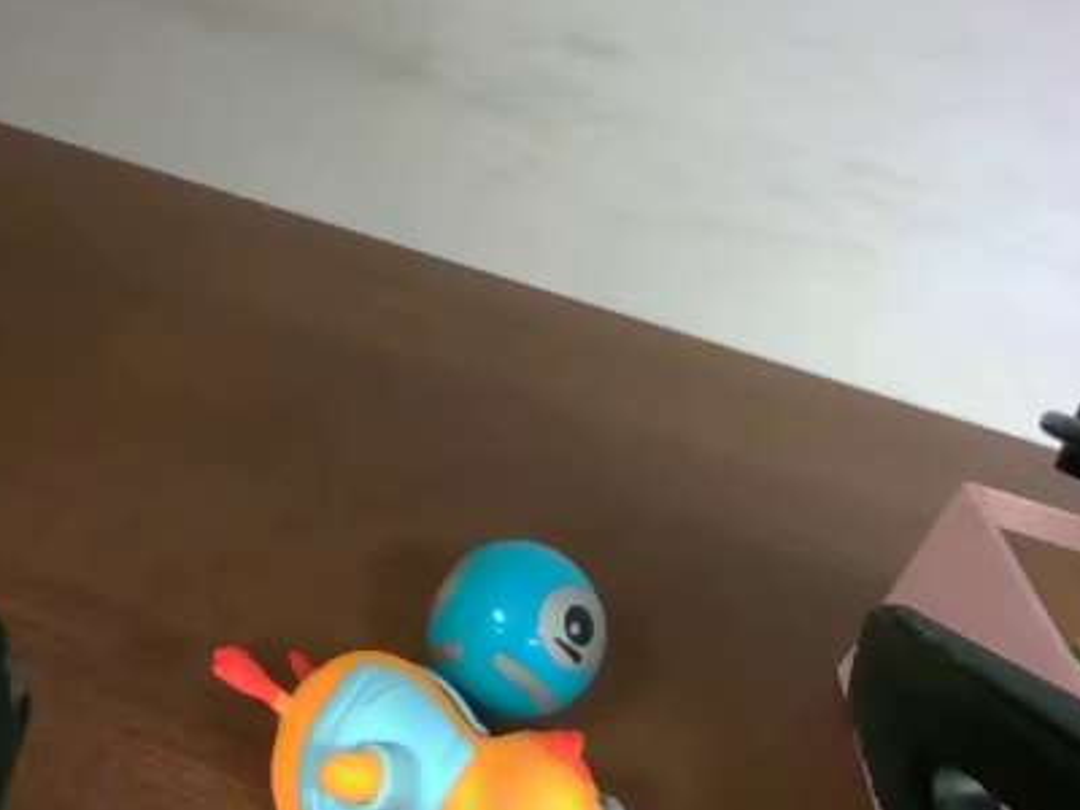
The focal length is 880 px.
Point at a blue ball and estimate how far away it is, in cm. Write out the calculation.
Location: (517, 614)
Edges: (455, 567), (579, 691)
Size in the image = sqrt((579 - 455)^2 + (691 - 567)^2) = 175 px
True size: about 5.4 cm
Distance from the camera = focal length * true size / size in the image = 880 * 5.4 / 175 = 27.2 cm
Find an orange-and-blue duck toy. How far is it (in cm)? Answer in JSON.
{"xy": [392, 765], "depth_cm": 22.1}
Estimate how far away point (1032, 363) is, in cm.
58.0
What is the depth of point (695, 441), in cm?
49.4
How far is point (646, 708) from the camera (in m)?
0.319
